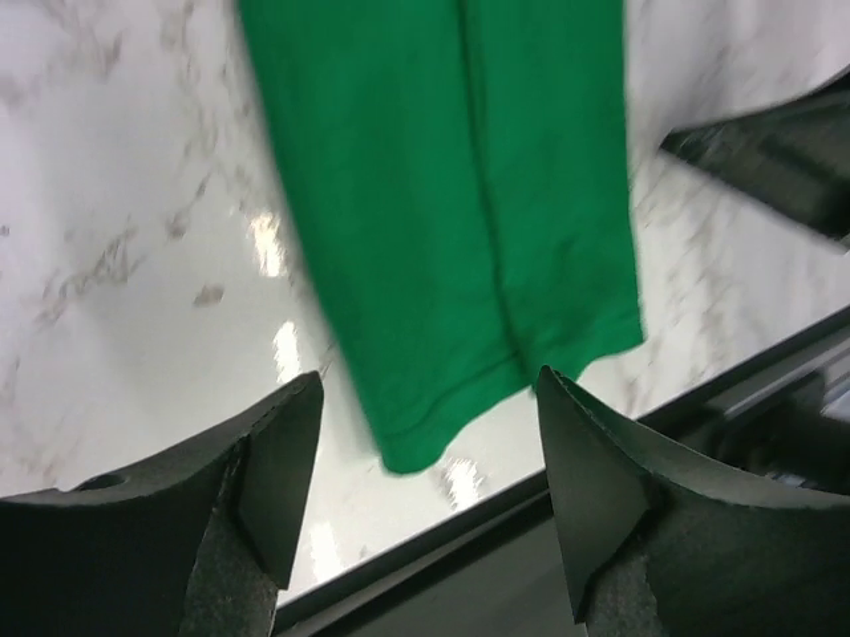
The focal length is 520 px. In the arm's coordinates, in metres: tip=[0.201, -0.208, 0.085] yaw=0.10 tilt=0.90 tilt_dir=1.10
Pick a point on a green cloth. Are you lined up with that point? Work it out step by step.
Green cloth: at (446, 133)
Where the gripper would land if lowered vertically: (322, 342)
Gap right in the image ≈ 0.055 m
Gap up in the image ≈ 0.086 m
Image right, in the arm's axes = (cos(yaw), sin(yaw)) = (cos(0.10), sin(0.10)) = (0.995, 0.100)
Image up, in the arm's axes = (-sin(yaw), cos(yaw)) = (-0.100, 0.995)
Move = gap right * image right + gap up * image up = 0.055 * (0.995, 0.100) + 0.086 * (-0.100, 0.995) = (0.046, 0.091) m
Goal = tip + move = (0.201, -0.208) + (0.046, 0.091) = (0.247, -0.117) m
Length of the move = sqrt(0.046^2 + 0.091^2) = 0.102 m
Lined up (within 0.02 m)? 0.102 >= 0.02, so no
